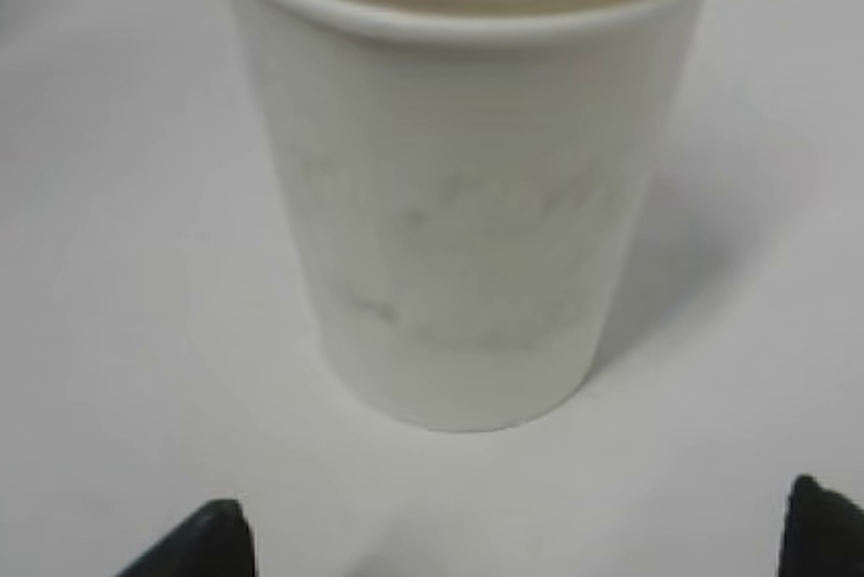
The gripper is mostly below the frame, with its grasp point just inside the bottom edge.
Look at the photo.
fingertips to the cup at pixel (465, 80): left: 0.6 cm, up: 5.4 cm, forward: 2.1 cm
